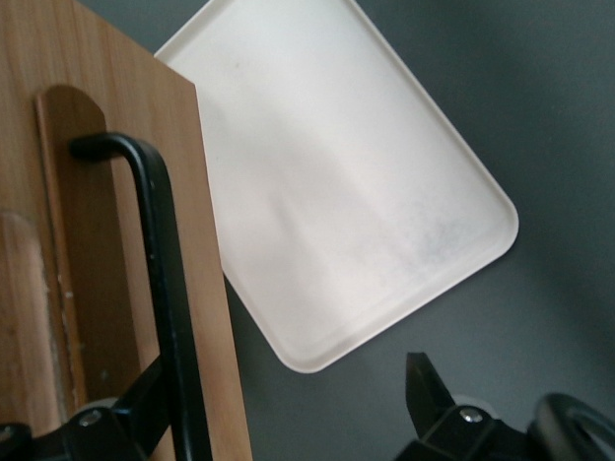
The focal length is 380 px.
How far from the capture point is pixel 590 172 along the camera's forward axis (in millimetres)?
322

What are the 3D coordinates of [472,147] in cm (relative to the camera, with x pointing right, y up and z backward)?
(15.3, 7.7, -34.7)

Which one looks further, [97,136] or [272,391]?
[272,391]

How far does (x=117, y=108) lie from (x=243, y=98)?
245 millimetres

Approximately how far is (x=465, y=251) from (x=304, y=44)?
0.856ft

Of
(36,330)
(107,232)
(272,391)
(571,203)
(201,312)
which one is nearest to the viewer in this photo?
(36,330)

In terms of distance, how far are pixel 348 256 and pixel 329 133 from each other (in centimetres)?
12.5

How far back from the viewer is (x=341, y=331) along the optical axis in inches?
15.17

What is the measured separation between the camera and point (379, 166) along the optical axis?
0.37 metres

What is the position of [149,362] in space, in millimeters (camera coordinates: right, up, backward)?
(-67, -56, -162)

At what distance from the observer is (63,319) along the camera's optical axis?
0.424ft

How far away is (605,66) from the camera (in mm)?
316

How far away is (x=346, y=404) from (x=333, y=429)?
0.105ft

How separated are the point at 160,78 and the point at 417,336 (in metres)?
0.31

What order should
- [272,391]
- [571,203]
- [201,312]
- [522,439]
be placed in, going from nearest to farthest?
1. [522,439]
2. [201,312]
3. [571,203]
4. [272,391]

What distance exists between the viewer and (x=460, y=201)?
0.35m

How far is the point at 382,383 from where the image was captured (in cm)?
37.7

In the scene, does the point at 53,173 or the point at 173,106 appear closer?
the point at 53,173

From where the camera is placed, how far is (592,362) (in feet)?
1.07

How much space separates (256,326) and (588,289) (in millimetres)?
317

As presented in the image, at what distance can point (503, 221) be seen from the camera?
13.40 inches

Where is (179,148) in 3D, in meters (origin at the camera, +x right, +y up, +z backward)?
(-0.074, 0.048, -0.220)
